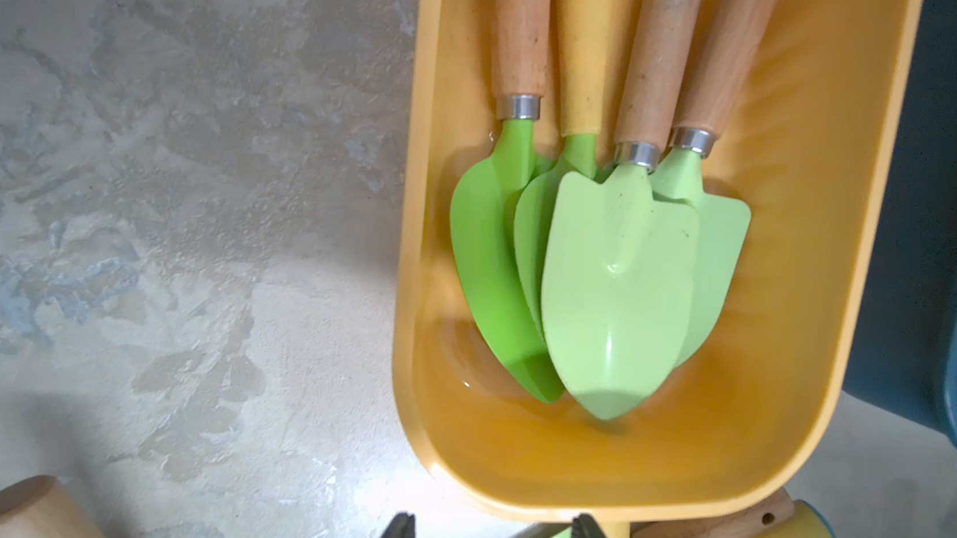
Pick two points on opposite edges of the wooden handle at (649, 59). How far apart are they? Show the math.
Real size: about 2.2 cm
Edges: (630, 55), (684, 67)
Size in the image = sqrt((684 - 630)^2 + (67 - 55)^2) = 55 px
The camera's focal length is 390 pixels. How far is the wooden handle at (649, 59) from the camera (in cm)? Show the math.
Distance from the camera = focal length * real size / size in the image = 390 * 2.2 / 55 = 15.6 cm
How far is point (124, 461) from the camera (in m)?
0.159
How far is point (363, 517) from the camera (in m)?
0.181
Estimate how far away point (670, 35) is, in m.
0.148
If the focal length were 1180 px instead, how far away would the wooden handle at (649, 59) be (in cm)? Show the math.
Distance from the camera = focal length * real size / size in the image = 1180 * 2.2 / 55 = 47.2 cm
